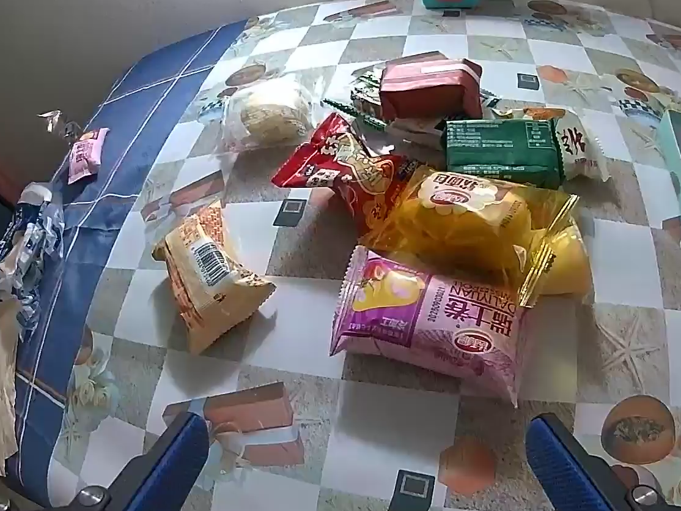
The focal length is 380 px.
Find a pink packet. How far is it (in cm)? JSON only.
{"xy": [428, 325], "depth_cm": 17.2}
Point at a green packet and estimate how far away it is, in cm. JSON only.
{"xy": [505, 154], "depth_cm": 19.9}
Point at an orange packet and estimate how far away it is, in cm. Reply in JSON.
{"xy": [211, 276], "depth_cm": 21.3}
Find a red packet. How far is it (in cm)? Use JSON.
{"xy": [346, 172], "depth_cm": 21.2}
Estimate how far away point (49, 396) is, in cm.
25.1
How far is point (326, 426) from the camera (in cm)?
19.8
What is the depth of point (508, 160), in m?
0.199
